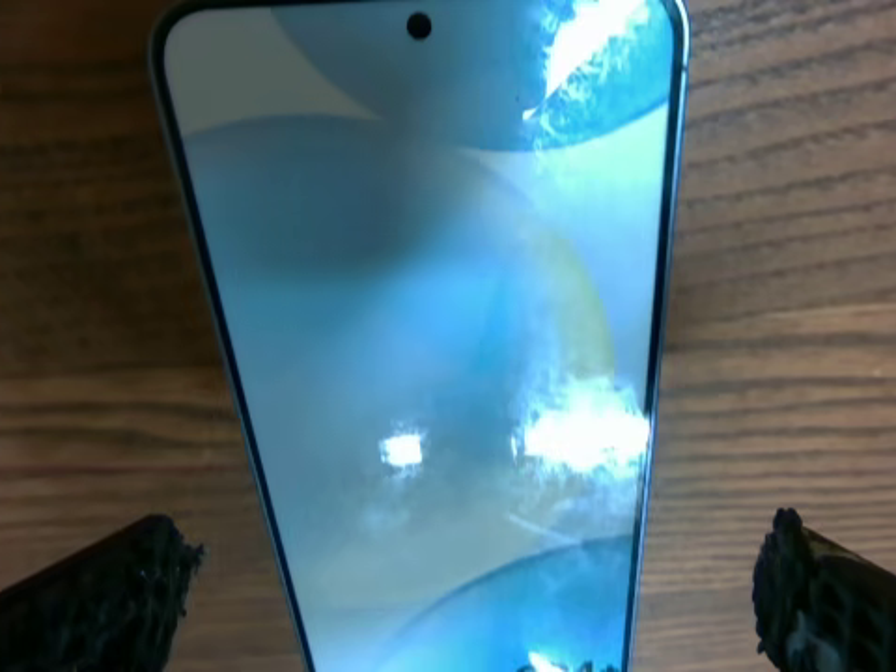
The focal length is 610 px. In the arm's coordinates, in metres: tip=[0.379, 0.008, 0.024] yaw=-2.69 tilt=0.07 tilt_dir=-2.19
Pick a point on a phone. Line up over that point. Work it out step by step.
Phone: pixel (424, 142)
Going straight down, the gripper lands at: (470, 473)
Error right in the image: about -0.007 m
Error up in the image: about 0.060 m
Image right, in the arm's axes = (cos(yaw), sin(yaw)) = (cos(-2.69), sin(-2.69)) = (-0.900, -0.436)
Image up, in the arm's axes = (-sin(yaw), cos(yaw)) = (0.436, -0.900)
Move = error right * image right + error up * image up = -0.007 * (-0.900, -0.436) + 0.060 * (0.436, -0.900) = (0.032, -0.051) m
Target = tip + move = (0.379, 0.008) + (0.032, -0.051) = (0.411, -0.043) m
Length of the move = sqrt(0.032^2 + (-0.051)^2) = 0.060 m
Lined up already (within 0.02 m)? 0.060 >= 0.02, so no
